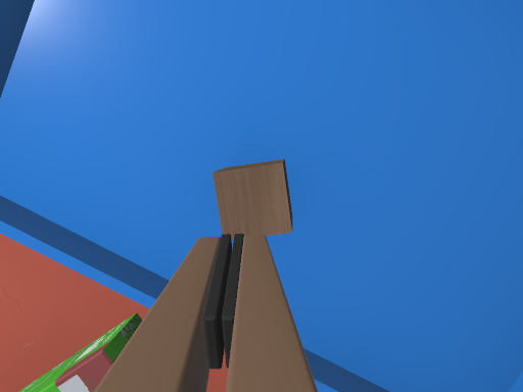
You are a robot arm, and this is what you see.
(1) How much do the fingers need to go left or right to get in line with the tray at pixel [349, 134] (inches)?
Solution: Best guess: 2 inches right.
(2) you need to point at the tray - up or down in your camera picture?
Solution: Go up to aim at the tray.
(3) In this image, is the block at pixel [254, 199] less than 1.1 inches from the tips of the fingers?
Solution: No
